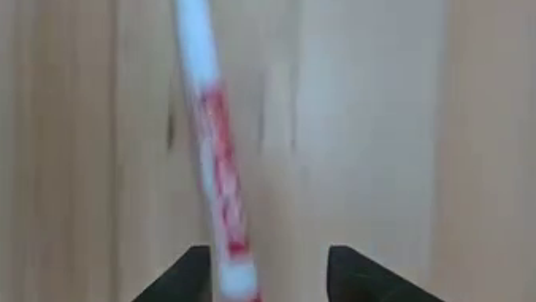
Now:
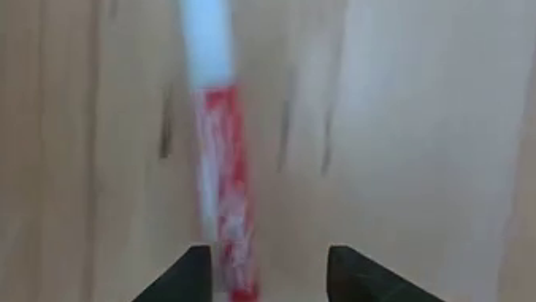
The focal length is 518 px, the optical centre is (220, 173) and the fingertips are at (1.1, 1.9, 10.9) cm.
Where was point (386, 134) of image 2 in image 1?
[336, 132]
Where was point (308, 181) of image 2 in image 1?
[282, 165]
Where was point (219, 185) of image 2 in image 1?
[214, 166]
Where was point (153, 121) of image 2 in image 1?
[161, 121]
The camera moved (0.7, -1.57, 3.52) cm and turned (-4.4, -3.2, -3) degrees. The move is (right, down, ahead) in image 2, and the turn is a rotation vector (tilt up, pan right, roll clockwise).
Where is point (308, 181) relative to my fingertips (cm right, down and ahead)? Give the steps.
Match in image 1: (282, 165)
Lens distortion: small
Without the rotation = (282, 165) rotated by (4.4, 3.2, 3) degrees = (313, 129)
Parallax in y = 129 - 181 = -52 px
Pixels from centre = 129 - 173 = -44 px
Depth = (focal length * move down - pixels from centre * move ahead) / parallax = (518 * (-1.57) - (-44) * 3.52) / (-52) = (-813.26 - (-154.88)) / (-52) = -658.38 / (-52) = 12.7 cm
Right of the camera = (x - centre x) * depth / focal length = (308 - 220) * 12.7 / 518 = 2.2 cm
Down from the camera = (y - centre y) * depth / focal length = (181 - 173) * 12.7 / 518 = 0.2 cm
Offset = (right, down, depth) - fingertips = (2.2, 0.2, 12.7) - (1.1, 1.9, 10.9) = (1.1, -1.7, 1.8) cm
Between the fingers? no
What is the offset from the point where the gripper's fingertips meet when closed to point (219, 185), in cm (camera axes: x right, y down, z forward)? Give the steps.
Match in image 1: (214, 166)
Lens distortion: small
Without the rotation = (214, 166) rotated by (4.4, 3.2, 3) degrees = (244, 127)
Parallax in y = 127 - 185 = -58 px
Pixels from centre = 127 - 173 = -46 px
Depth = (focal length * move down - pixels from centre * move ahead) / parallax = (518 * (-1.57) - (-46) * 3.52) / (-58) = (-813.26 - (-161.92)) / (-58) = -651.34 / (-58) = 11.2 cm
Right of the camera = (x - centre x) * depth / focal length = (219 - 220) * 11.2 / 518 = 0.0 cm
Down from the camera = (y - centre y) * depth / focal length = (185 - 173) * 11.2 / 518 = 0.3 cm
Offset = (right, down, depth) - fingertips = (0.0, 0.3, 11.2) - (1.1, 1.9, 10.9) = (-1.1, -1.6, 0.3) cm
Between the fingers? maybe
